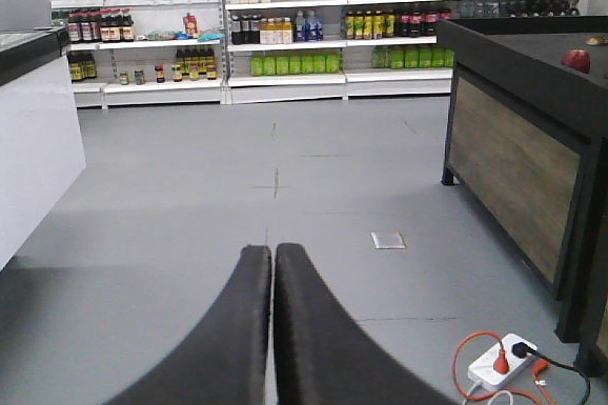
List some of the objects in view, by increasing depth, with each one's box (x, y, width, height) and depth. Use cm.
- white power strip: [468, 333, 70, 59], 132.2 cm
- dark bottle: [121, 8, 14, 34], 392.1 cm
- dark bottle: [241, 15, 9, 29], 395.1 cm
- white shelf: [227, 73, 119, 15], 395.7 cm
- white shelf: [344, 67, 108, 16], 396.8 cm
- dark bottle: [249, 14, 13, 30], 397.1 cm
- dark bottle: [231, 15, 12, 30], 397.3 cm
- green bottle: [404, 45, 15, 23], 403.5 cm
- green bottle: [390, 46, 15, 23], 404.1 cm
- green bottle: [250, 53, 13, 24], 405.9 cm

